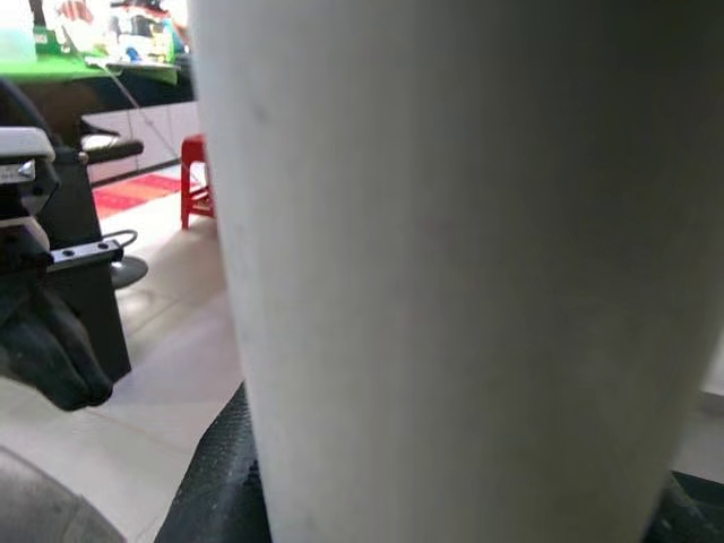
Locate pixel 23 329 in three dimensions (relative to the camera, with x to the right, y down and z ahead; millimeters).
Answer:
(-163, 30, 222)

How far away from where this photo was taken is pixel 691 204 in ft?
0.145

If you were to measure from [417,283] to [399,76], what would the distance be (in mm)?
20

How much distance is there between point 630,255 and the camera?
0.045m

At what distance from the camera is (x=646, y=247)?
4.5 centimetres

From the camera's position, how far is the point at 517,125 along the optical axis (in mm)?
41

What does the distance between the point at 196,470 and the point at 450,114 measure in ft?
0.194

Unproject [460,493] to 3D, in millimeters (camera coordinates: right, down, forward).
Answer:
(13, 28, 56)

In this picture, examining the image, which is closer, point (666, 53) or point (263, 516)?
point (666, 53)

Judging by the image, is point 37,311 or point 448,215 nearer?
point 448,215

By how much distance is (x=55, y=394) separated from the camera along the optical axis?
22.8cm

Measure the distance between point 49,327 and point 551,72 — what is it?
254 mm

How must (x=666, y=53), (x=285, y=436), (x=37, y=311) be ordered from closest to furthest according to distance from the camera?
(x=666, y=53)
(x=285, y=436)
(x=37, y=311)

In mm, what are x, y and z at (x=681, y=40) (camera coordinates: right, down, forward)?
(28, -19, 39)

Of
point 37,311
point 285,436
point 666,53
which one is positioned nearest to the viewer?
point 666,53

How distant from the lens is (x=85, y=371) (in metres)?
0.230

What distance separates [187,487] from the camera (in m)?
0.064

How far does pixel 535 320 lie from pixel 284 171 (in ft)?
0.100

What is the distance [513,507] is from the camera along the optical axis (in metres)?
0.057

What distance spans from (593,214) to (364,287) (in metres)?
0.024

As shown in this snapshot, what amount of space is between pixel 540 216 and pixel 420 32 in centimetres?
2.0

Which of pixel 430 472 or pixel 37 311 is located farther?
pixel 37 311

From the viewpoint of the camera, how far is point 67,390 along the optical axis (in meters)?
0.228
